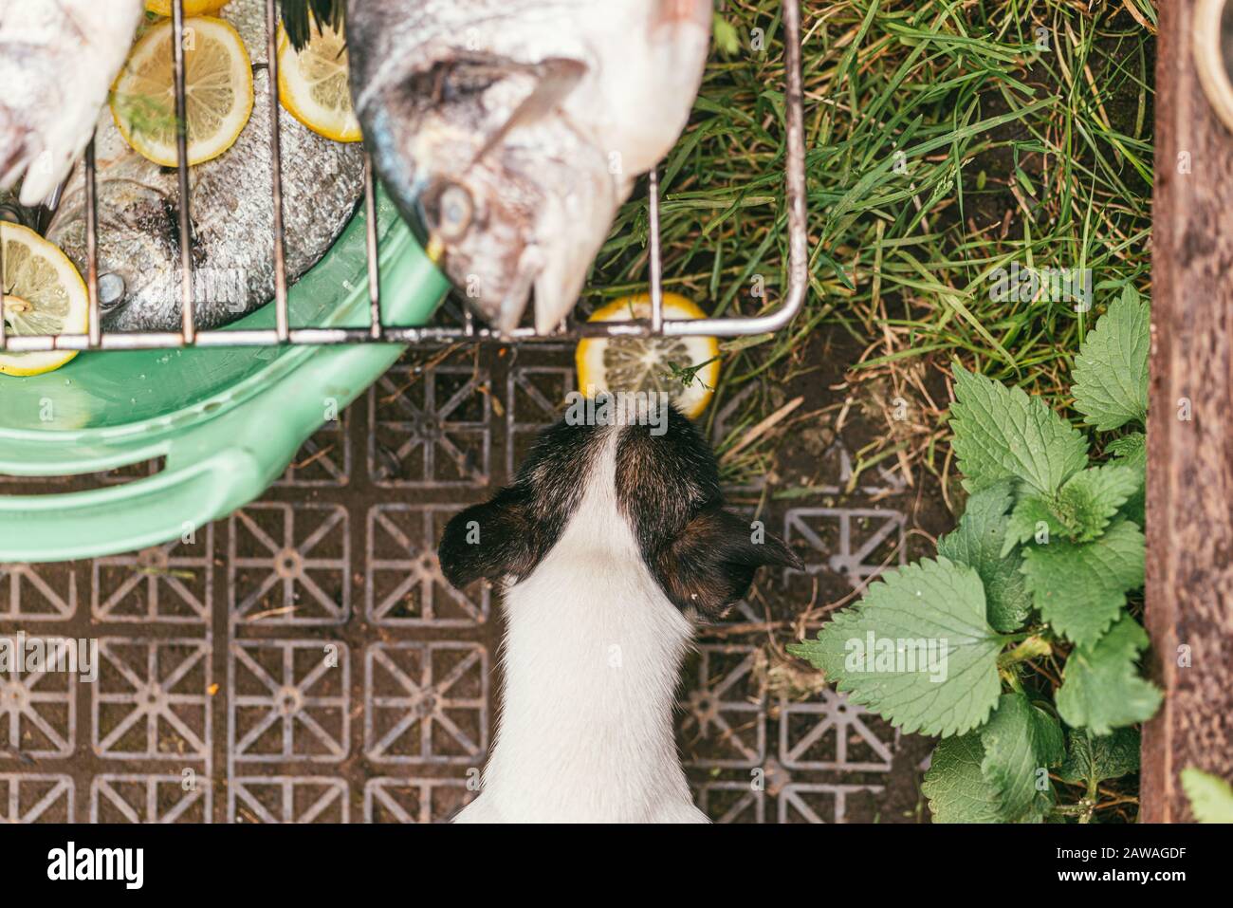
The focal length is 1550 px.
Estimate the dog near (600,616)'s real width, not how big it looks in the image. Give it in inches. Reply in plain English.
Looks like 6 in.

